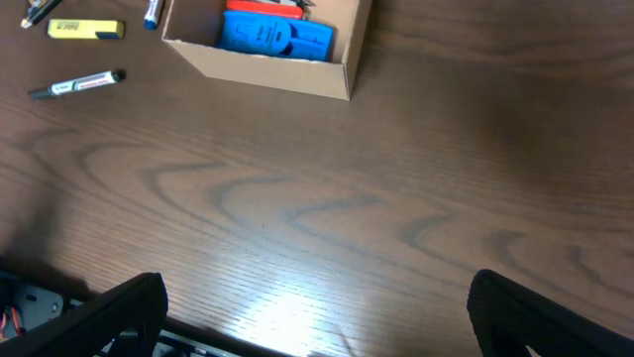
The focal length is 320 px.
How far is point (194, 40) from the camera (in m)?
0.366
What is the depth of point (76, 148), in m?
0.437
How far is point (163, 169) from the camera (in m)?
0.415
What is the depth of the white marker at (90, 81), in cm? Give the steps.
Actual size ≈ 13.8 cm
Edge pixels: (30, 95), (124, 74)
Size in the image = √((124 − 30)² + (95 − 74)²) = 96 px
Distance = focal length × actual size / size in the image = 320 × 13.8 / 96 = 46.0 cm
